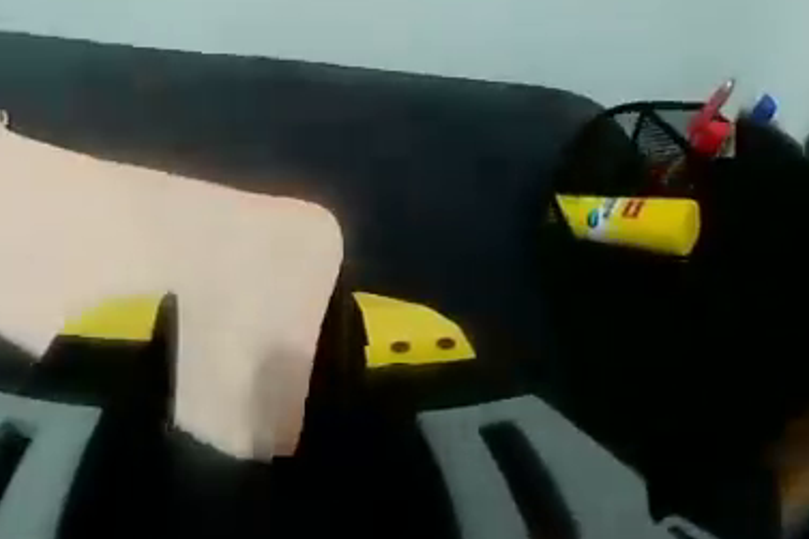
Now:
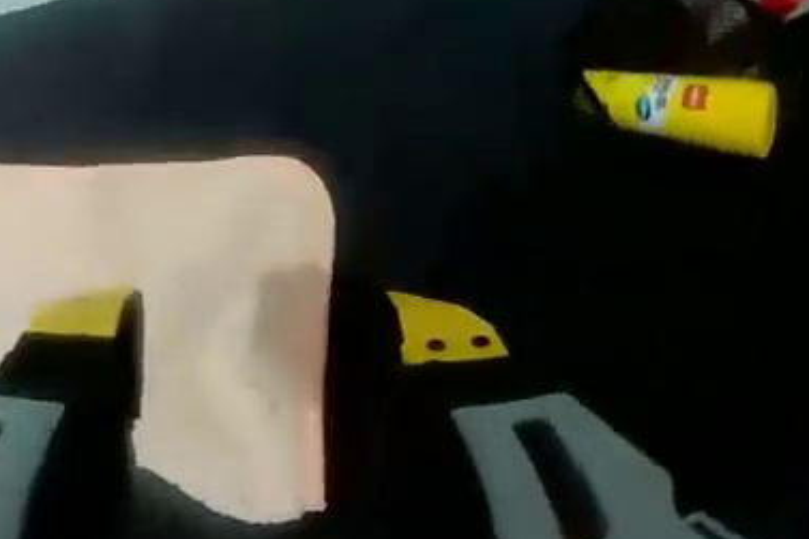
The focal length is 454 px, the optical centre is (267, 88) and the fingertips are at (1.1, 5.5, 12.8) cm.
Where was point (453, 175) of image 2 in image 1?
[440, 246]
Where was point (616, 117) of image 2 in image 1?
[574, 227]
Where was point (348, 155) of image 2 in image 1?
[360, 216]
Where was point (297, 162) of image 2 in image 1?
[321, 211]
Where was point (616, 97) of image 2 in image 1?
[575, 212]
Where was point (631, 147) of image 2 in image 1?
[585, 252]
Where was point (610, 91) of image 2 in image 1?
[572, 208]
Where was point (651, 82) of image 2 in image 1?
[602, 201]
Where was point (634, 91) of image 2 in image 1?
[588, 207]
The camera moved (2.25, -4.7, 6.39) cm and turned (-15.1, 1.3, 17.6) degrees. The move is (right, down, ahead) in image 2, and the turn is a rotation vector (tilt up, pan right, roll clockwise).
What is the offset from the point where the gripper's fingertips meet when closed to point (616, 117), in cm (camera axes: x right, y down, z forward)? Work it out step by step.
In image 1: (574, 227)
Lens distortion: significant, but it mostly cancels in the depth
Corrected for the turn = (574, 227) rotated by (15.1, -1.3, -17.6) degrees = (563, 11)
Parallax in y = 11 - 117 = -106 px
Pixels from centre = 11 - 88 = -77 px
Depth = (focal length · move down - pixels from centre · move ahead) / parallax = (454 · (-4.7) - (-77) · 6.39) / (-106) = (-2133.8 - (-492.03)) / (-106) = -1641.77 / (-106) = 15.5 cm
Right of the camera ≈ 15.3 cm
Down from the camera ≈ 1.2 cm
Offset = (right, down, depth) - fingertips = (15.3, 1.2, 15.5) - (1.1, 5.5, 12.8) = (14.2, -4.3, 2.7) cm
Would closing now pinch that exact spot? no
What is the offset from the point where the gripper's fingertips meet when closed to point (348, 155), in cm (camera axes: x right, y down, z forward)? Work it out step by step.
In image 1: (360, 216)
Lens distortion: small
Corrected for the turn = (360, 216) rotated by (15.1, -1.3, -17.6) degrees = (362, 64)
Parallax in y = 64 - 155 = -91 px
Pixels from centre = 64 - 88 = -24 px
Depth = (focal length · move down - pixels from centre · move ahead) / parallax = (454 · (-4.7) - (-24) · 6.39) / (-91) = (-2133.8 - (-153.36)) / (-91) = -1980.44 / (-91) = 21.8 cm
Right of the camera = (x - centre x) · depth / focal length = (348 - 267) · 21.8 / 454 = 3.9 cm
Down from the camera = (y - centre y) · depth / focal length = (155 - 88) · 21.8 / 454 = 3.2 cm
Offset = (right, down, depth) - fingertips = (3.9, 3.2, 21.8) - (1.1, 5.5, 12.8) = (2.8, -2.3, 9.0) cm
Would closing now pinch that exact spot? no
